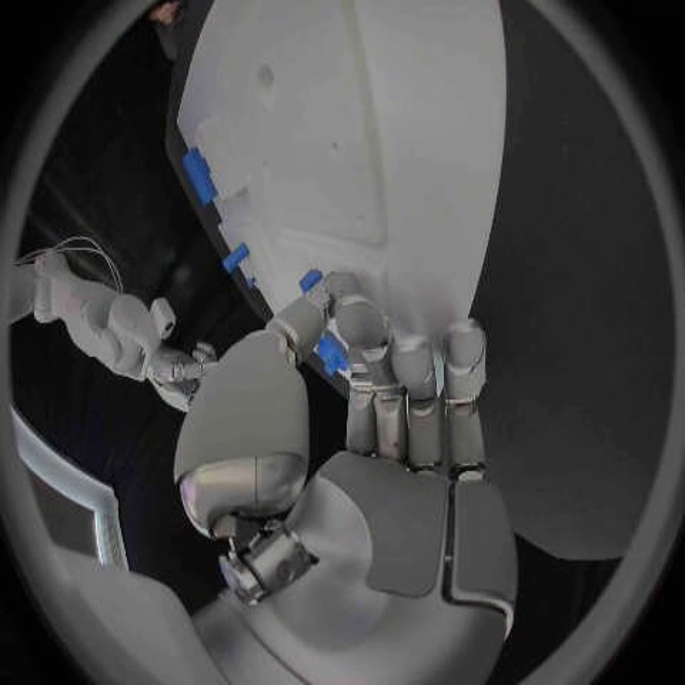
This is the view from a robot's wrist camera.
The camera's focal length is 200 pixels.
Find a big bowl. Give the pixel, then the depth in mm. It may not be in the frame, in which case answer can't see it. can't see it
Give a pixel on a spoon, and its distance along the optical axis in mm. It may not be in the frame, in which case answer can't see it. can't see it
